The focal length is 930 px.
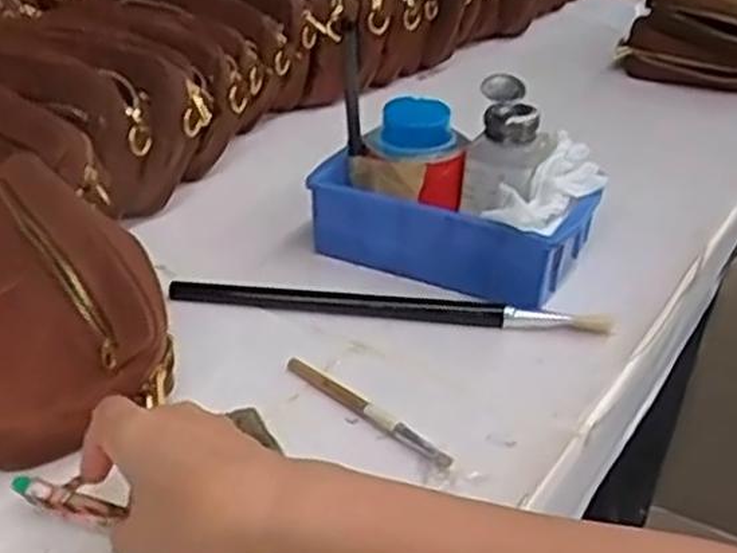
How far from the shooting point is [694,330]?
863mm

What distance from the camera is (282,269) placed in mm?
710

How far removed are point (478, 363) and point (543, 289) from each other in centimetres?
8.8

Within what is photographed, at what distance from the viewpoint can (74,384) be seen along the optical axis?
0.502m

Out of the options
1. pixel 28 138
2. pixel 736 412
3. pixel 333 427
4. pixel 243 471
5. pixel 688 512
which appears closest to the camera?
pixel 243 471

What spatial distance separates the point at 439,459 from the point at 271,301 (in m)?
0.191

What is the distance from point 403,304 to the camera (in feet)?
2.114

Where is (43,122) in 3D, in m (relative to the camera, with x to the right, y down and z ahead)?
(-0.234, -0.110, 0.683)

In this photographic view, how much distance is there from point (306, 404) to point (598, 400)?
180mm

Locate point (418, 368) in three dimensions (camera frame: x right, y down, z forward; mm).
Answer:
(32, 59, 595)

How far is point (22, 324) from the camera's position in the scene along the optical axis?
52.5cm

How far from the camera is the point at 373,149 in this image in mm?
733

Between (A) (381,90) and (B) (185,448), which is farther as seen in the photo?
(A) (381,90)

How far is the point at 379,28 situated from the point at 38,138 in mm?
467

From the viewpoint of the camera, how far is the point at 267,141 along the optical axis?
952 mm

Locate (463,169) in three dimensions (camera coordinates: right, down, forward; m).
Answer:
(0.073, -0.081, 0.714)

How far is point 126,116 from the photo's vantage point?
728mm

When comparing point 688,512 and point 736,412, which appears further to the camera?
point 688,512

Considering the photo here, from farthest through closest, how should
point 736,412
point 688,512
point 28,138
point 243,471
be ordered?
point 688,512 > point 736,412 > point 28,138 > point 243,471

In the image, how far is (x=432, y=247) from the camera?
2.195 feet

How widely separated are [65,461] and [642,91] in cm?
92.3

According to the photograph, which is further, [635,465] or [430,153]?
[635,465]

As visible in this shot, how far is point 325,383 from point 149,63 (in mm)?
351
